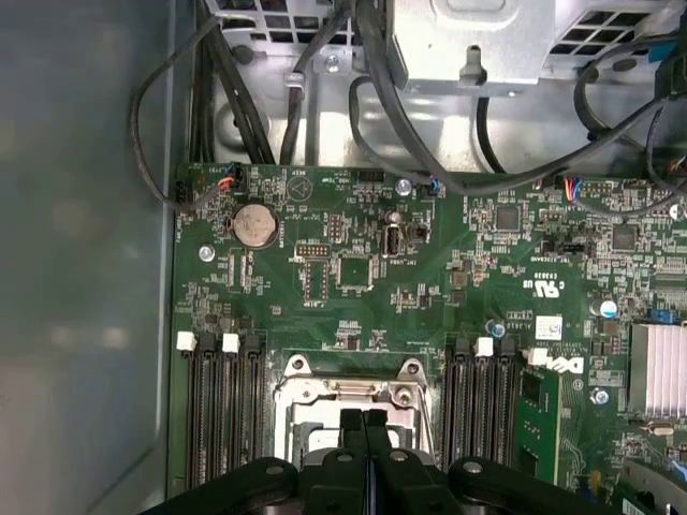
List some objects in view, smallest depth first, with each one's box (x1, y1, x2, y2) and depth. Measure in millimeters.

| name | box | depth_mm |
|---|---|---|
| black cable | [356, 0, 663, 196] | 137 |
| black cable | [572, 194, 678, 218] | 194 |
| black cable | [573, 34, 677, 151] | 195 |
| black USB port | [381, 224, 401, 258] | 195 |
| silver heatsink | [629, 324, 687, 418] | 196 |
| black cable | [645, 108, 687, 196] | 197 |
| green motherboard | [169, 164, 687, 500] | 199 |
| black memory slot | [186, 355, 200, 490] | 203 |
| black memory slot | [244, 353, 264, 462] | 204 |
| black memory slot | [224, 356, 243, 471] | 204 |
| black memory slot | [196, 356, 213, 484] | 204 |
| black memory slot | [469, 357, 495, 458] | 204 |
| black memory slot | [491, 357, 517, 466] | 205 |
| black memory slot | [207, 355, 225, 480] | 206 |
| black cable | [476, 98, 507, 174] | 210 |
| black cable | [279, 0, 353, 165] | 218 |

